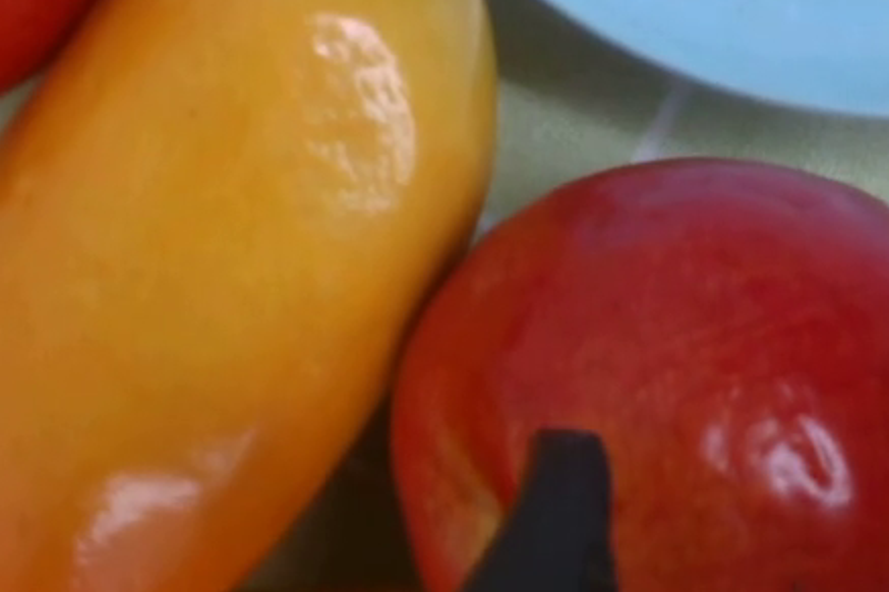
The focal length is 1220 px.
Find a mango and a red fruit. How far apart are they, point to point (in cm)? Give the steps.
Mango: pixel (218, 212), depth ≈ 15.5 cm
Red fruit: pixel (745, 375), depth ≈ 13.0 cm
Gap in the image plane ≈ 6.4 cm
Depth gap = 15.5 − 13.0 = 2.5 cm
Distance = √(gap in the image plane² + depth gap²) = √(6.4² + 2.5²) = 6.9 cm
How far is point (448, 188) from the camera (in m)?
0.165
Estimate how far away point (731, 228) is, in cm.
14.0
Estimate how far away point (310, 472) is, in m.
0.171
